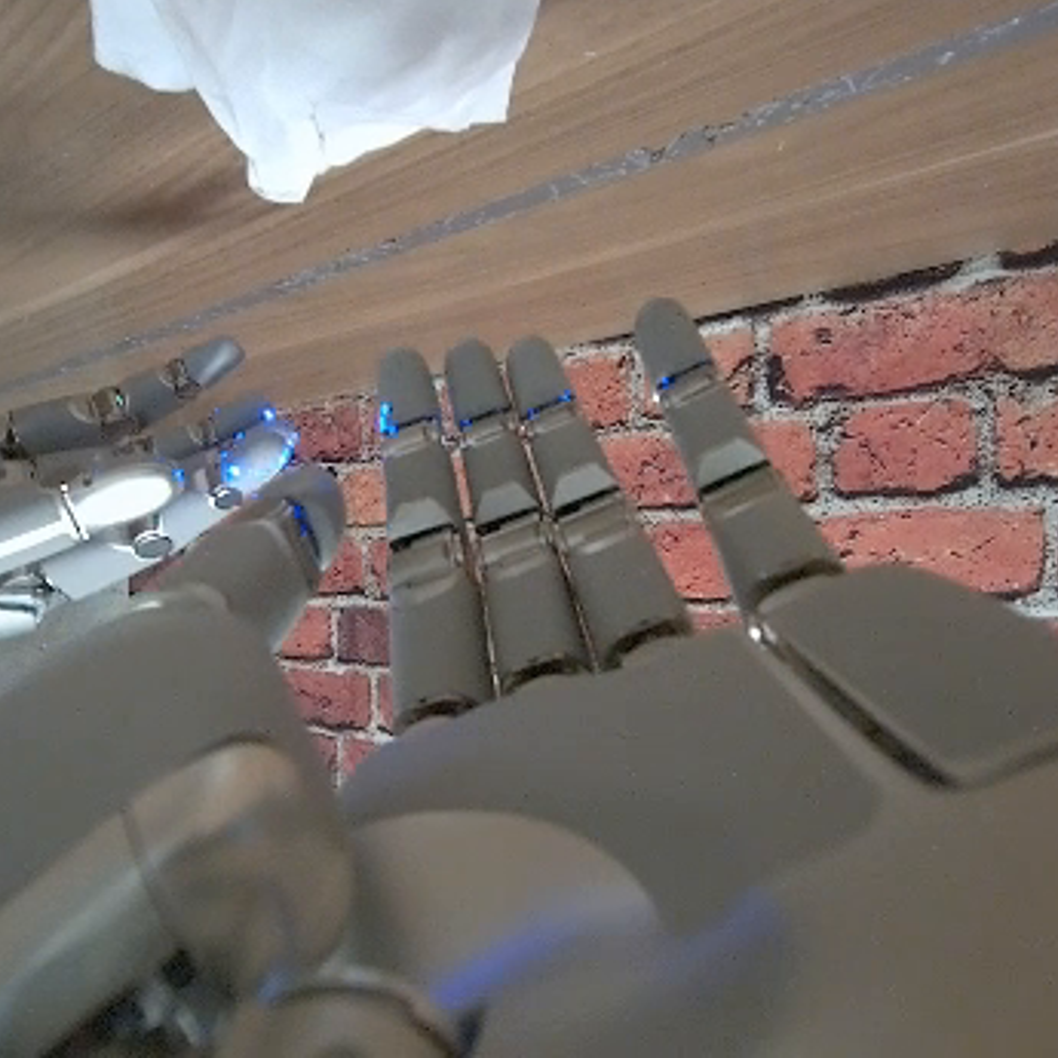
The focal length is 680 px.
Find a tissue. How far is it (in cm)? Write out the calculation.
Position in the image: (317, 53)
Opposite edges: (127, 79), (513, 79)
Apparent size = 513 - 127 = 386 px
True size ≈ 12.3 cm
Distance = focal length · true size / apparent size = 680 · 12.3 / 386 = 21.7 cm
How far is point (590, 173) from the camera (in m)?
0.30
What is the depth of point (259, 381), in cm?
62.4
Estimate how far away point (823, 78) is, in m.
0.25
